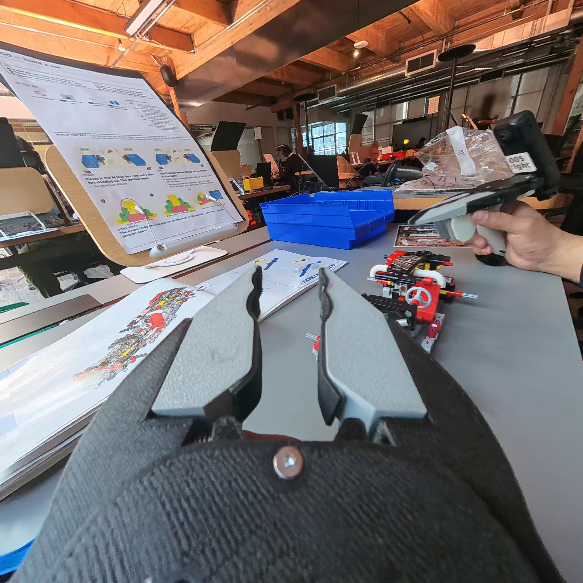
<question>What's the depth of the grey table near [504, 363] in this frame, in centimetres?</question>
<answer>21.9 cm</answer>
<question>What's the depth of the point at [415, 324] in this frame, in centimetres?</question>
<answer>22.5 cm</answer>
<question>What's the depth of the point at [557, 30] in this frame, in centimetres?</question>
<answer>414.7 cm</answer>
<question>What's the depth of the point at [534, 492] in this frame, in centimetres?</question>
<answer>13.7 cm</answer>
<question>What's the depth of the point at [63, 431] in this frame, in centimetres?</question>
<answer>18.1 cm</answer>
